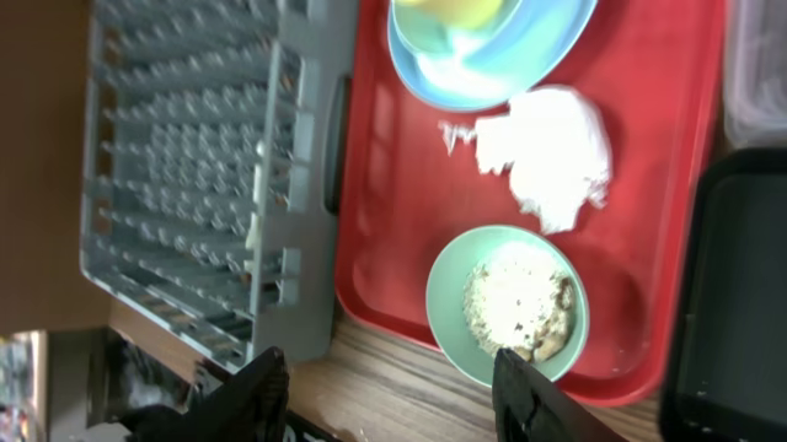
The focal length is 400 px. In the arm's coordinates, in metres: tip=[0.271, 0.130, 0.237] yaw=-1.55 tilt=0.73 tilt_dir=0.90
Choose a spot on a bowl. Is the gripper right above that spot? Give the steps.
Bowl: pixel (474, 246)
Where the gripper would land: (575, 271)
Error right in the picture ≈ -0.075 m
Error up in the picture ≈ 0.016 m
Picture right, in the arm's axes = (cos(yaw), sin(yaw)) = (cos(-1.55), sin(-1.55)) = (0.021, -1.000)
Picture up, in the arm's axes = (-sin(yaw), cos(yaw)) = (1.000, 0.021)
Move = error right * picture right + error up * picture up = -0.075 * (0.021, -1.000) + 0.016 * (1.000, 0.021) = (0.014, 0.075) m
New position = tip + move = (0.271, 0.130) + (0.014, 0.075) = (0.285, 0.205) m
Distance to move = sqrt(0.014^2 + 0.075^2) = 0.076 m
Lined up (within 0.02 m)? 0.076 >= 0.02, so no
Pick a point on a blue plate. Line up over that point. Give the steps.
Blue plate: pixel (520, 65)
Where the gripper would land: (575, 271)
Error right in the picture ≈ -0.042 m
Error up in the picture ≈ 0.161 m
Picture right, in the arm's axes = (cos(yaw), sin(yaw)) = (cos(-1.55), sin(-1.55)) = (0.021, -1.000)
Picture up, in the arm's axes = (-sin(yaw), cos(yaw)) = (1.000, 0.021)
Move = error right * picture right + error up * picture up = -0.042 * (0.021, -1.000) + 0.161 * (1.000, 0.021) = (0.160, 0.045) m
New position = tip + move = (0.271, 0.130) + (0.160, 0.045) = (0.431, 0.175) m
Distance to move = sqrt(0.160^2 + 0.045^2) = 0.166 m
Lined up before moving (within 0.02 m)? 0.166 >= 0.02, so no
